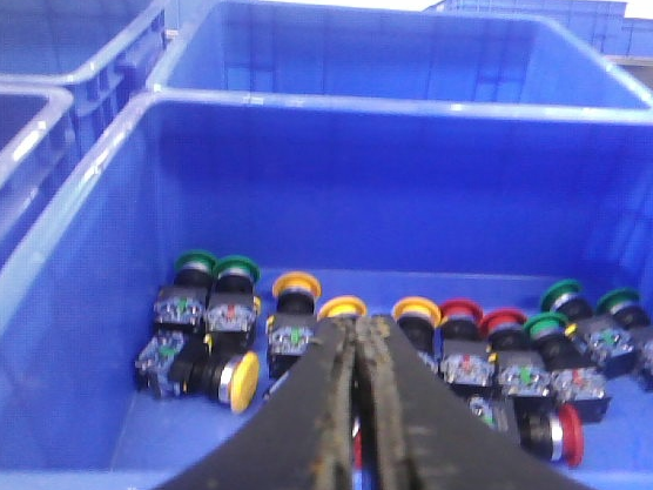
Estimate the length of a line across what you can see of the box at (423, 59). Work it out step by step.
Real size: about 42.5 cm
Endpoints: (172, 44), (623, 71)
Apparent size = sqrt((623 - 172)^2 + (71 - 44)^2) = 452 px
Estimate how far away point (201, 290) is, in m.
0.435
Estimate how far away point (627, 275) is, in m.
0.503
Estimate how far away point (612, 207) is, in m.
0.490
